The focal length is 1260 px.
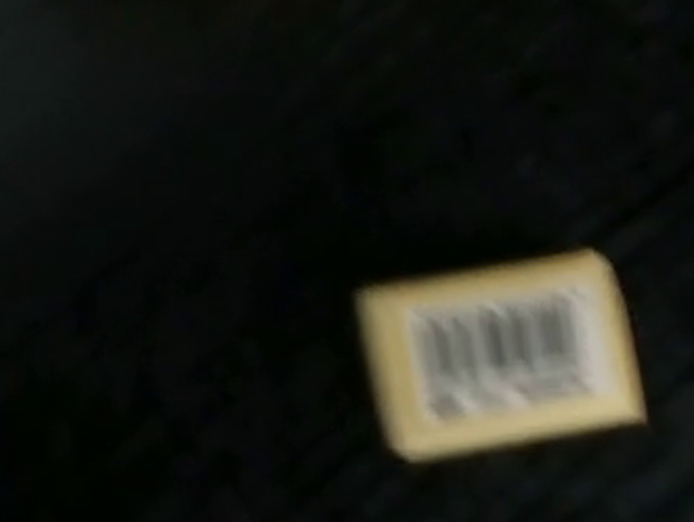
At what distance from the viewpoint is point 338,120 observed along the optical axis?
201 millimetres

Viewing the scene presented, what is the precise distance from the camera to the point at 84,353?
19.3 cm

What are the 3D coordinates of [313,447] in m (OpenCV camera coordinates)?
(-0.005, 0.029, 0.195)

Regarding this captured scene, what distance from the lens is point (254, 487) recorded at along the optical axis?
0.194 meters

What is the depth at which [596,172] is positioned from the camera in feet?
0.667

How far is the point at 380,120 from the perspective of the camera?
201mm

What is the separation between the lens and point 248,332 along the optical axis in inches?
7.72

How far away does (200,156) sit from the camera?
19.7 cm

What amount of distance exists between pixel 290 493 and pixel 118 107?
0.216 feet

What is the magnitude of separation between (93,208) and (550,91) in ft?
0.243

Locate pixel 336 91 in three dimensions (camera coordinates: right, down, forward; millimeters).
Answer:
(-2, -27, 201)

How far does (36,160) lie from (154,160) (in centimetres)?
1.8

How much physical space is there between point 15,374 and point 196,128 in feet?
0.155

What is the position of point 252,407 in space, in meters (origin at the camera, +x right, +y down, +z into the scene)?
(-0.015, 0.023, 0.195)

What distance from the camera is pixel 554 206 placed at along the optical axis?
20.1 centimetres

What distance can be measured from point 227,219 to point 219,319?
0.016 metres

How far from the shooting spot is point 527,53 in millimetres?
204

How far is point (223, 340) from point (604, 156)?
67 millimetres
